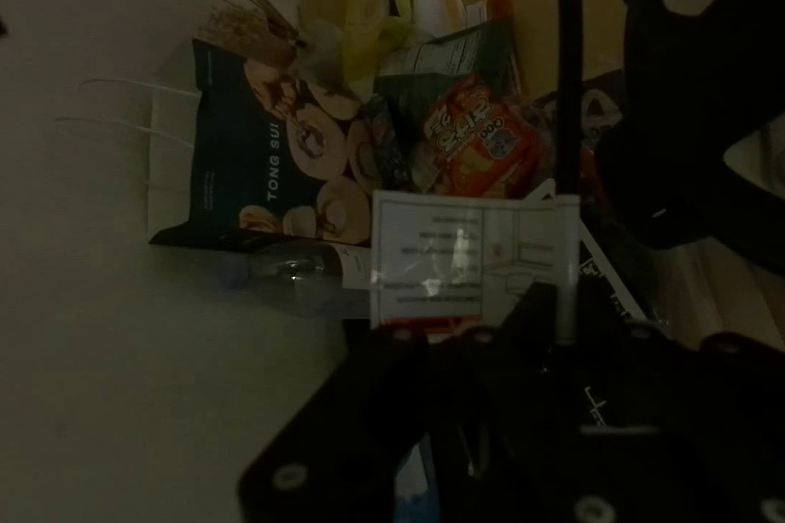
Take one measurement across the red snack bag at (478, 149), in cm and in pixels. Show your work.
Real size ≈ 11.5 cm
Opposite edges: (444, 185), (514, 114)
Size in the image = √((514 - 444)² + (185 - 114)²) = 100 px
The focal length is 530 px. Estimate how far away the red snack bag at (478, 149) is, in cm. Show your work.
Distance from the camera = focal length × real size / size in the image = 530 × 11.5 / 100 = 61.0 cm
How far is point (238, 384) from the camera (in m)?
0.632
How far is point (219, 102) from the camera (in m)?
0.578
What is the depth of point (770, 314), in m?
0.446
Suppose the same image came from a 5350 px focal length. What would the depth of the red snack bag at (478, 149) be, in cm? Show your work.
Distance from the camera = focal length × real size / size in the image = 5350 × 11.5 / 100 = 615.2 cm
